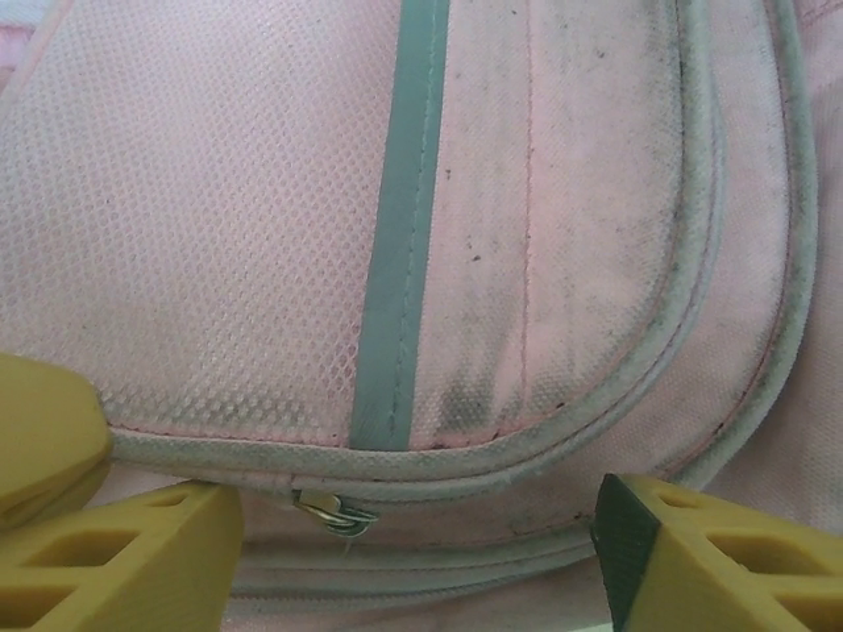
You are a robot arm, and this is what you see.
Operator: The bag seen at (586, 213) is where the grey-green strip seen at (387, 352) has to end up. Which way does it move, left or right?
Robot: right
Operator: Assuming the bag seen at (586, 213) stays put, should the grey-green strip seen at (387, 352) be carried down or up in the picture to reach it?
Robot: up
